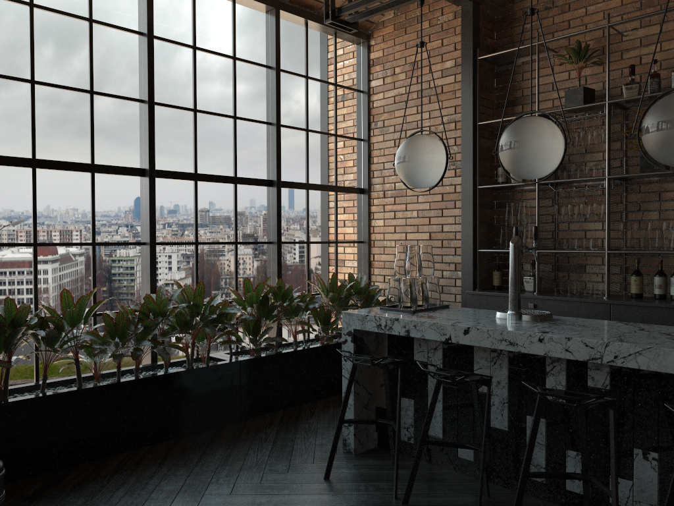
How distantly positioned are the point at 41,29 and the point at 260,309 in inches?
97.6

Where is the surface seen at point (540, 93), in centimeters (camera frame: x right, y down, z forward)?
(182, -143, 522)

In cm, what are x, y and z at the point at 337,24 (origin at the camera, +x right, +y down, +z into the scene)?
(1, -163, 417)

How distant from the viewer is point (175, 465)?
352 centimetres

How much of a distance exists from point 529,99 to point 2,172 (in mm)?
4265

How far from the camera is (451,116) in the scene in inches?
212

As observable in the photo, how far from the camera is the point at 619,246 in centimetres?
476

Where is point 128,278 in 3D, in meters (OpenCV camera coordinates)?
(-1.55, 0.19, 4.34)

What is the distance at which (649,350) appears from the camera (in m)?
2.44

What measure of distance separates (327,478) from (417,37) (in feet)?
13.8

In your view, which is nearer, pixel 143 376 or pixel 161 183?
pixel 143 376

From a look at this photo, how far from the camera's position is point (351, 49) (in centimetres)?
601

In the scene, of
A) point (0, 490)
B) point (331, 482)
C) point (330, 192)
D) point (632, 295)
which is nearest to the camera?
point (0, 490)

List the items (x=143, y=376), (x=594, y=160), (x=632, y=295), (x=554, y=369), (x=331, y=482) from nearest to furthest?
(x=554, y=369) < (x=331, y=482) < (x=143, y=376) < (x=632, y=295) < (x=594, y=160)

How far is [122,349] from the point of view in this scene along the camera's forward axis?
141 inches

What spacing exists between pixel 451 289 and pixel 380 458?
86.2 inches

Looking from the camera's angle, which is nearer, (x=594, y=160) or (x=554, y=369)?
(x=554, y=369)

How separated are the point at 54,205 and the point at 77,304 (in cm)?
81

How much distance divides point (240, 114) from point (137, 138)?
99cm

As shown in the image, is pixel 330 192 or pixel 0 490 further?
pixel 330 192

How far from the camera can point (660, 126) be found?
257cm

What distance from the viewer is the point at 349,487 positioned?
3.19 meters

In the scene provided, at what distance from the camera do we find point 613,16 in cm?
476
